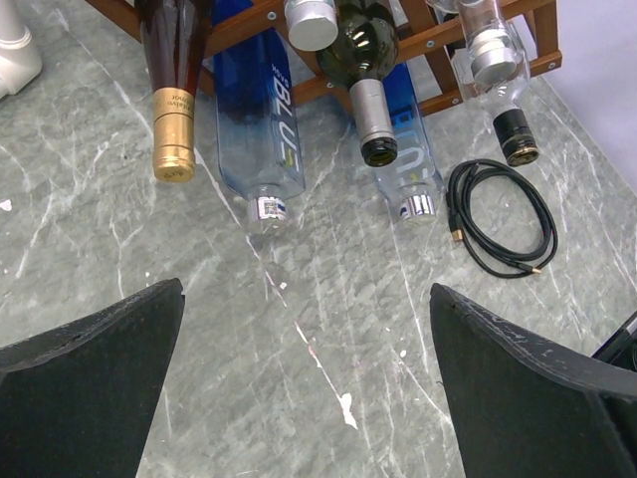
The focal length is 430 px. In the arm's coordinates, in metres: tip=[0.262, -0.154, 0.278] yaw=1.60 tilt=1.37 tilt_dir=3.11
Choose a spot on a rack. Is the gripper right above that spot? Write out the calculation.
Rack: at (549, 34)
Spot straight below the gripper: (219, 390)
Gap right in the image ≈ 0.263 m
Gap up in the image ≈ 0.328 m
Image right, in the arm's axes = (cos(yaw), sin(yaw)) = (cos(1.60), sin(1.60)) = (-0.029, 1.000)
Image up, in the arm's axes = (-sin(yaw), cos(yaw)) = (-1.000, -0.029)
Move = gap right · image right + gap up · image up = 0.263 · (-0.029, 1.000) + 0.328 · (-1.000, -0.029) = (-0.336, 0.253) m
New position = tip + move = (0.262, -0.154) + (-0.336, 0.253) = (-0.074, 0.099) m
Length of the move = √((-0.336)² + 0.253²) = 0.421 m
Lined up (within 0.02 m)? 0.421 ≥ 0.02, so no
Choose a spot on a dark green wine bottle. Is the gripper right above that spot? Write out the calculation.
Dark green wine bottle: at (362, 51)
Spot straight below the gripper: (219, 390)
Gap right in the image ≈ 0.067 m
Gap up in the image ≈ 0.250 m
Image right, in the arm's axes = (cos(yaw), sin(yaw)) = (cos(1.60), sin(1.60)) = (-0.029, 1.000)
Image up, in the arm's axes = (-sin(yaw), cos(yaw)) = (-1.000, -0.029)
Move = gap right · image right + gap up · image up = 0.067 · (-0.029, 1.000) + 0.250 · (-1.000, -0.029) = (-0.252, 0.060) m
New position = tip + move = (0.262, -0.154) + (-0.252, 0.060) = (0.010, -0.094) m
Length of the move = √((-0.252)² + 0.060²) = 0.259 m
Lined up (within 0.02 m)? 0.259 ≥ 0.02, so no
